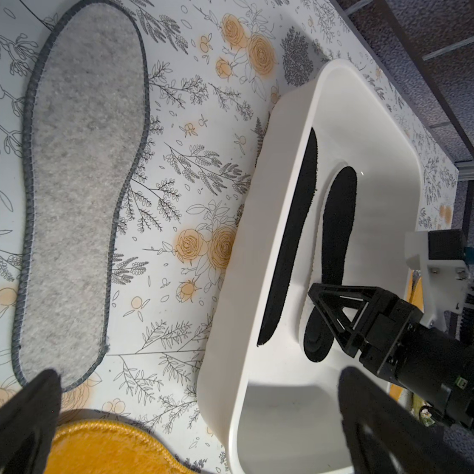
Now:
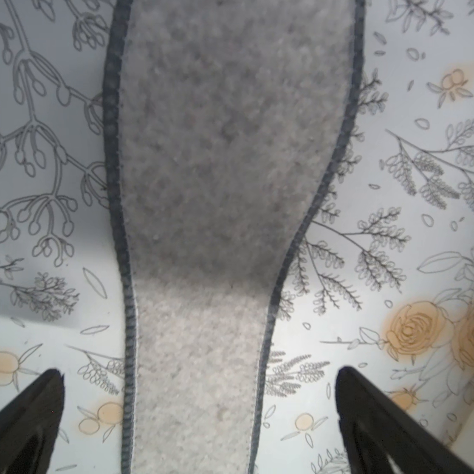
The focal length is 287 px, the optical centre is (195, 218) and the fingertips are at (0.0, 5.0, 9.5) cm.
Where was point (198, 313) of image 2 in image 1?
[73, 218]
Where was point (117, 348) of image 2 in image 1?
[17, 247]
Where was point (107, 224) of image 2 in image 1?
[19, 165]
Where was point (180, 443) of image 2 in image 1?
[57, 309]
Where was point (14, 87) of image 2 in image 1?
out of view
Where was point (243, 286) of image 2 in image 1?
[98, 205]
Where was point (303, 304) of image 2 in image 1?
[132, 225]
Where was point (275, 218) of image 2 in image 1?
[115, 172]
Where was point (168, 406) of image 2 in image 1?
[51, 281]
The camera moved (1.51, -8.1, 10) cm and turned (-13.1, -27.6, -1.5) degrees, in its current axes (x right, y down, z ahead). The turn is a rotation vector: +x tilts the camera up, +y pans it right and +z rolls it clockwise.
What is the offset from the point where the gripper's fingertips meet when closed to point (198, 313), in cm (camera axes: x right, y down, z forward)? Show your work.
Same point in image 1: (73, 218)
Lens distortion: small
Corrected for the turn = (73, 218) rotated by (13.1, 27.6, 1.5) degrees = (218, 151)
Shift in y = 151 − 313 = -162 px
Pixels from centre = 151 − 218 = -67 px
Depth = (focal length × move down − pixels from centre × move ahead) ÷ shift = (287 × (-8.1) − (-67) × 10) ÷ (-162) = (-2324.7 − (-670)) ÷ (-162) = -1654.7 ÷ (-162) = 10.2 cm
Right of the camera ≈ 0.1 cm
Down from the camera ≈ 3.2 cm
From the fingertips = (right, down, depth) − fingertips = (0.1, 3.2, 10.2) − (0.0, 5.0, 9.5) = (0.1, -1.8, 0.7) cm
Is that point where the fingertips would close? maybe
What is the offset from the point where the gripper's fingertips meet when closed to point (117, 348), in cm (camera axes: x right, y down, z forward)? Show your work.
Same point in image 1: (17, 247)
Lens distortion: small
Corrected for the turn = (17, 247) rotated by (13.1, 27.6, 1.5) degrees = (174, 178)
Shift in y = 178 − 348 = -170 px
Pixels from centre = 178 − 218 = -40 px
Depth = (focal length × move down − pixels from centre × move ahead) ÷ shift = (287 × (-8.1) − (-40) × 10) ÷ (-170) = (-2324.7 − (-400)) ÷ (-170) = -1924.7 ÷ (-170) = 11.3 cm
Right of the camera ≈ -3.1 cm
Down from the camera ≈ 4.8 cm
From the fingertips = (right, down, depth) − fingertips = (-3.1, 4.8, 11.3) − (0.0, 5.0, 9.5) = (-3.1, -0.2, 1.8) cm
Is that point where the fingertips would close? no
